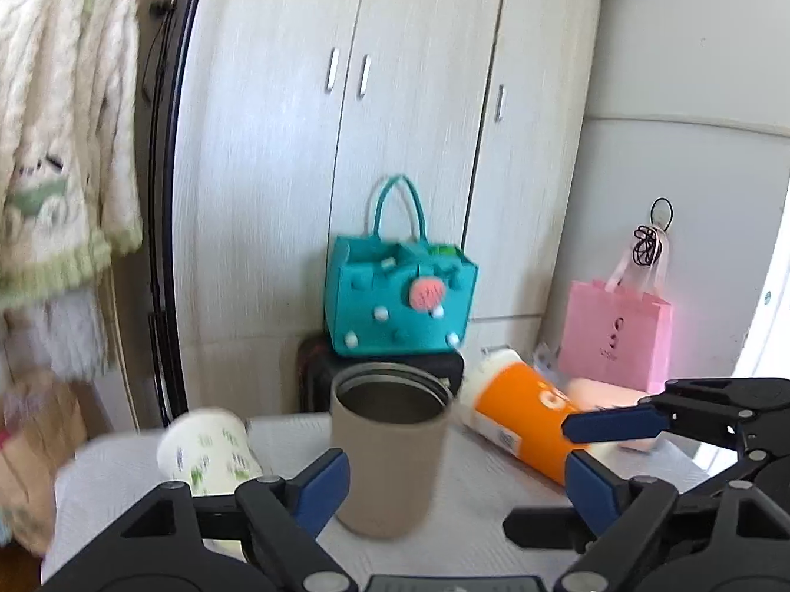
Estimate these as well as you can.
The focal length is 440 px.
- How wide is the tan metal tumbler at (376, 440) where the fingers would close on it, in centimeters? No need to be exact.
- 7 centimeters
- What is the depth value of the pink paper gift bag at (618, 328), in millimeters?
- 1029 millimeters
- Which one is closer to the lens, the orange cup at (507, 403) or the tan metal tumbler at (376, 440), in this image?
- the tan metal tumbler
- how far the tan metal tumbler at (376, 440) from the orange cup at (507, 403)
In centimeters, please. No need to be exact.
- 16 centimeters
